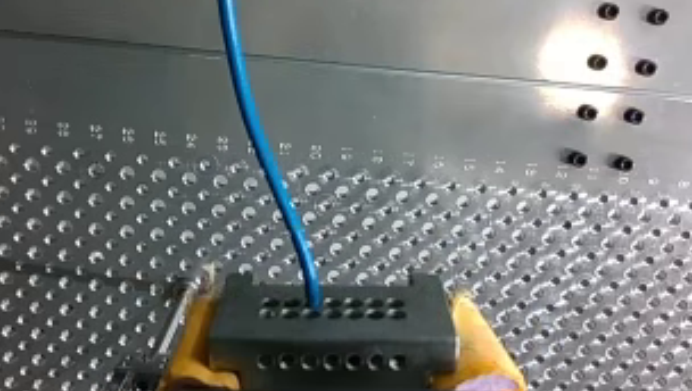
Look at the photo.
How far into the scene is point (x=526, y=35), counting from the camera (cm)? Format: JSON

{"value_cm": 42.6}

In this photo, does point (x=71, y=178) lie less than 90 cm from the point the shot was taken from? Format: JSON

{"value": true}

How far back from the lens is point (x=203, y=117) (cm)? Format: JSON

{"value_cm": 43.1}

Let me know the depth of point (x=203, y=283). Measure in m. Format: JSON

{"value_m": 0.461}

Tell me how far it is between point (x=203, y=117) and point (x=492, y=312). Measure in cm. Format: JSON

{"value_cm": 23.6}

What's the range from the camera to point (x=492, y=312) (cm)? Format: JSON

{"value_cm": 47.6}

